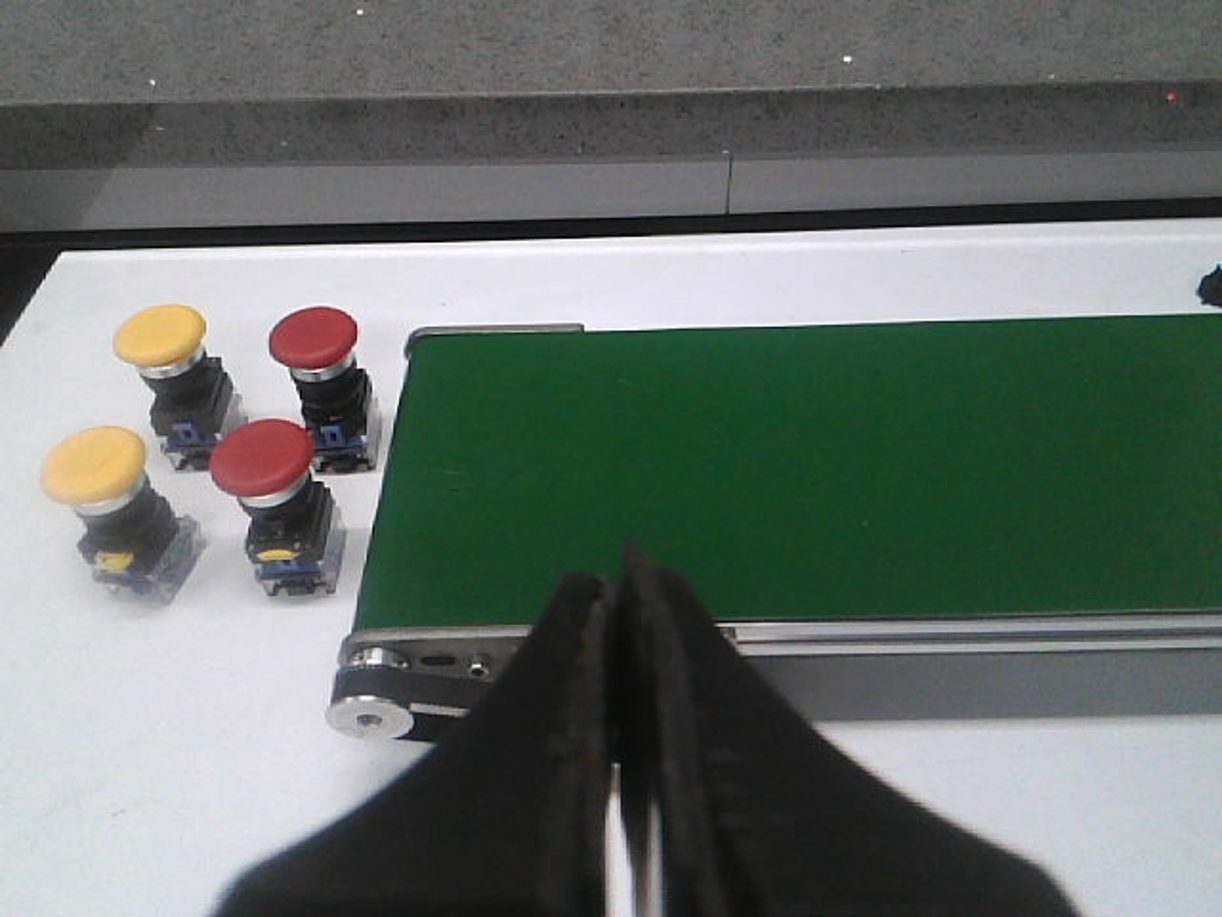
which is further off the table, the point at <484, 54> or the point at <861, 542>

the point at <484, 54>

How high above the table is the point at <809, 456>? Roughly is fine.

~7 centimetres

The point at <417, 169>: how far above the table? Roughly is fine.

~5 centimetres

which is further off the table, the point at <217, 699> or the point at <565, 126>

the point at <565, 126>

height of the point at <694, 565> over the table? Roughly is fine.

~7 centimetres

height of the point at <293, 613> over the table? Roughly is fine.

~0 centimetres

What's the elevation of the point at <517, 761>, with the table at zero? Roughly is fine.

~27 centimetres

